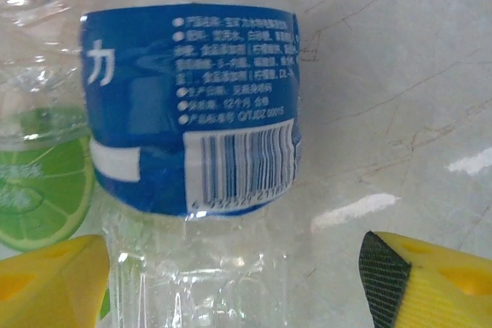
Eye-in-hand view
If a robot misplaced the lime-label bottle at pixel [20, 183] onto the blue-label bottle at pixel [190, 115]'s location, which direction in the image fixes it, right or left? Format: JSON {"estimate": "left"}
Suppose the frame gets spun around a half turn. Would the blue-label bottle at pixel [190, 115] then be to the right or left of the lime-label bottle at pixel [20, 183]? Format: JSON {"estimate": "left"}
